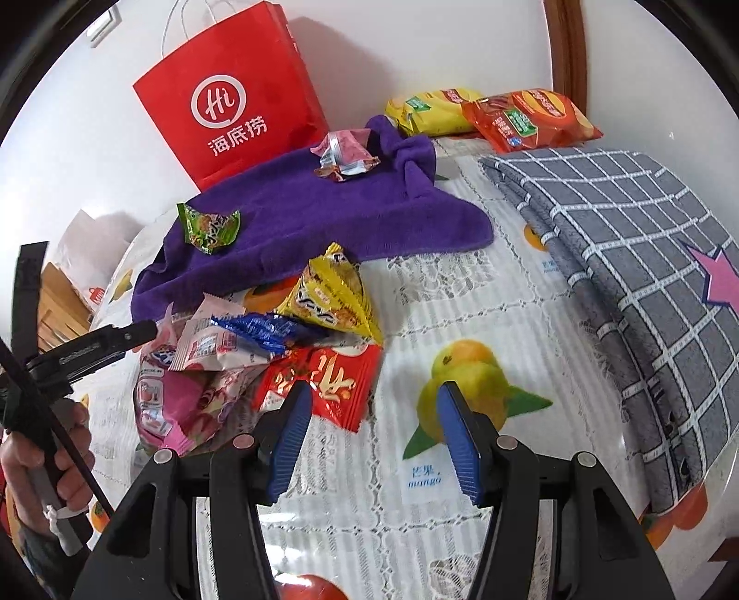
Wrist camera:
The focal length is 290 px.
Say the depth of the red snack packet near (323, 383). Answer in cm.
about 15.5 cm
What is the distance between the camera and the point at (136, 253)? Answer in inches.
about 16.1 in
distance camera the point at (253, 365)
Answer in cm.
about 16.8 cm
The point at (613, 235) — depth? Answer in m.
about 0.149 m
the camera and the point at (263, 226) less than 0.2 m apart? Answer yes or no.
no
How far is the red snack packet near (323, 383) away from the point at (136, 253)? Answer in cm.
about 53.9 cm
